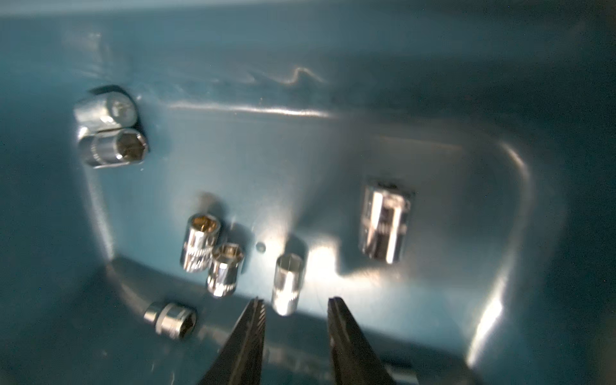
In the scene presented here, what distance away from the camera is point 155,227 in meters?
0.126

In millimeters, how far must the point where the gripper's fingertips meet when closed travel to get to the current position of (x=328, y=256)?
26

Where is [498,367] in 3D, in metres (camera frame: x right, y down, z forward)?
(0.086, 0.071, 0.093)

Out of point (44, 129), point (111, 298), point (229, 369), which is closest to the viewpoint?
point (229, 369)

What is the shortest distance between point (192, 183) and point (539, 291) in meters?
0.152

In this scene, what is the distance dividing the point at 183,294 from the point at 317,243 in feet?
0.317

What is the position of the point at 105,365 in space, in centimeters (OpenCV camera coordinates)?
(-11.1, 9.3, 12.3)

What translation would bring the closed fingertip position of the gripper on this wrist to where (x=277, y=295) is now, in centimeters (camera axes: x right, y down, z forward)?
(-1.2, -0.1, 1.4)

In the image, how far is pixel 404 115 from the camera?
3.11 inches

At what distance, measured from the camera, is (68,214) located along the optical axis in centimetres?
12.2

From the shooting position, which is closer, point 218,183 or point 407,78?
point 407,78

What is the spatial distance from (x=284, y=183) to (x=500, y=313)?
106mm

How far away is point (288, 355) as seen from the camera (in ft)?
0.429

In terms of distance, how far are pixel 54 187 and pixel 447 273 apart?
7.84 inches

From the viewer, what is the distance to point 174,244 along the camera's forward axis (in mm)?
127

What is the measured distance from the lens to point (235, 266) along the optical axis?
0.357 feet

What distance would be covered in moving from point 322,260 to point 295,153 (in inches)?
2.00

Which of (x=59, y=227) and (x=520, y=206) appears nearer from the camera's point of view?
(x=520, y=206)

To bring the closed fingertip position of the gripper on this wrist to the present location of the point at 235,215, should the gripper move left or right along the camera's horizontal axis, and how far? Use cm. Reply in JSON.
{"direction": "left", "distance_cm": 3.4}

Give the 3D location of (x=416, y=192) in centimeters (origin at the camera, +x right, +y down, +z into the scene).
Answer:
(4.7, 0.1, 8.7)

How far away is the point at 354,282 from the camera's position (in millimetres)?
106

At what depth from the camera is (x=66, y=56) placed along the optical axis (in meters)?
0.102

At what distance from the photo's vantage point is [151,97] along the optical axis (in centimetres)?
10.1

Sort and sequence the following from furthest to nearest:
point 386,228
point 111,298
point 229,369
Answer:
1. point 111,298
2. point 386,228
3. point 229,369

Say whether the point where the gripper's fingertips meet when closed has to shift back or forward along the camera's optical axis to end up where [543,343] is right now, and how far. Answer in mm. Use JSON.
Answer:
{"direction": "back", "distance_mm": 18}

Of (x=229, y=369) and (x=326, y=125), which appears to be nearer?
(x=229, y=369)

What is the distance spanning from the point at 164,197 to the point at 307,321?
101 millimetres
